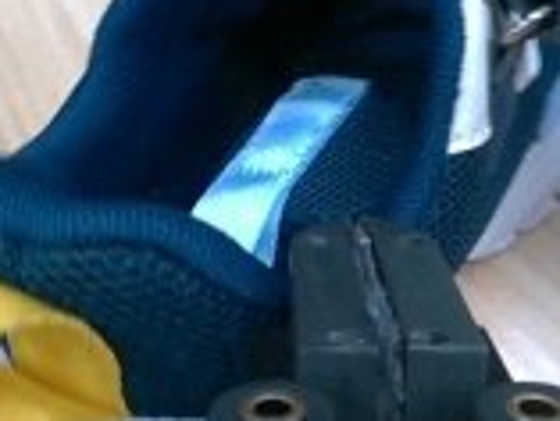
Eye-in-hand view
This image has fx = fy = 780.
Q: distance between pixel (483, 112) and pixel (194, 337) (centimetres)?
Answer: around 5.7 cm
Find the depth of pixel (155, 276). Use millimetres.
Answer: around 87 mm
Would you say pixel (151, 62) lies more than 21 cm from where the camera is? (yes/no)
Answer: no
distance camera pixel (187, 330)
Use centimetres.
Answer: around 9.1 cm
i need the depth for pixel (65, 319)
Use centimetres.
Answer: around 8.8 cm
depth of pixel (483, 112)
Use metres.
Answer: around 0.117 m
